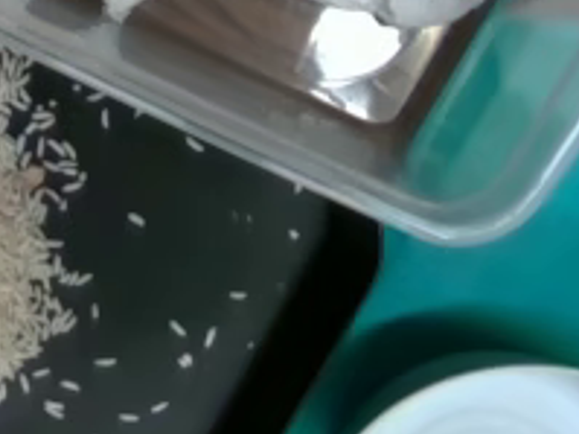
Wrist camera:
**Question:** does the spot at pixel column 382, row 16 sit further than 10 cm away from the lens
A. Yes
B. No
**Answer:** A

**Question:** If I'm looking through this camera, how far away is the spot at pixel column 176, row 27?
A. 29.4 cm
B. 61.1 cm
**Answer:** A

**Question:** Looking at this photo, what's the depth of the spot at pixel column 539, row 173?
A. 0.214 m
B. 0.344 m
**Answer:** A

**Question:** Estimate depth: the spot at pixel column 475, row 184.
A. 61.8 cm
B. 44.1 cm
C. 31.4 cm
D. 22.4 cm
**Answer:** D

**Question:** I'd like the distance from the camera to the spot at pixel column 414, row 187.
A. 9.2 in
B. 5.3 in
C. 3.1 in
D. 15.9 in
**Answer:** A

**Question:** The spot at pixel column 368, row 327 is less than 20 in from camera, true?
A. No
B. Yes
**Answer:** B

